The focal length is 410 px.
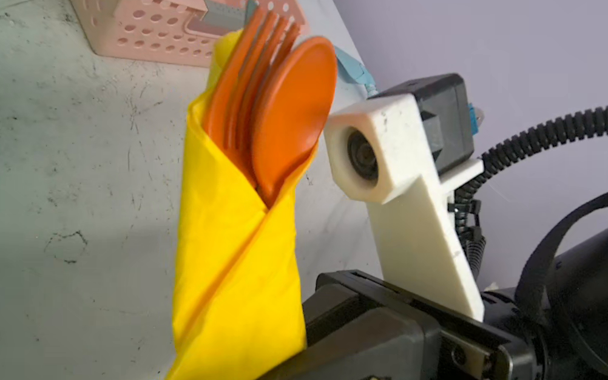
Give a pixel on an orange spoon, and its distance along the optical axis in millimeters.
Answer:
(293, 111), 121 millimeters

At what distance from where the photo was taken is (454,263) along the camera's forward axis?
5.69 inches

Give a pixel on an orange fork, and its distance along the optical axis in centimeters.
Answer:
(251,62), 11.4 centimeters

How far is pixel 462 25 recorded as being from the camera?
0.693m

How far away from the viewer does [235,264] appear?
0.384ft

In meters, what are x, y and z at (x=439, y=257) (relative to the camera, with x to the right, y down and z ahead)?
(0.051, 0.024, 0.149)

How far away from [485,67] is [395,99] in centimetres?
62.3

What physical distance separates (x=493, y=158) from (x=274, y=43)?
9.3 cm

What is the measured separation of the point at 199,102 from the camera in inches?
4.48

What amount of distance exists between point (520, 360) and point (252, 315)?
87 mm

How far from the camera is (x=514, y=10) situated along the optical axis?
2.112ft

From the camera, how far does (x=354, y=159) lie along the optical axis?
0.495 ft

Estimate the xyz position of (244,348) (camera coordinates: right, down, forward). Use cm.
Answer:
(-1.8, 4.6, 12.3)

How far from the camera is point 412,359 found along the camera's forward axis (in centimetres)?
13.2

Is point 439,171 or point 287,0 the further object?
point 287,0

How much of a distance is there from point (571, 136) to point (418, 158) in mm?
57

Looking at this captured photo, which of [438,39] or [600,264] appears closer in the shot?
[600,264]

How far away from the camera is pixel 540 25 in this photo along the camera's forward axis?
0.624 metres

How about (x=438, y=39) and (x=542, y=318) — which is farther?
(x=438, y=39)
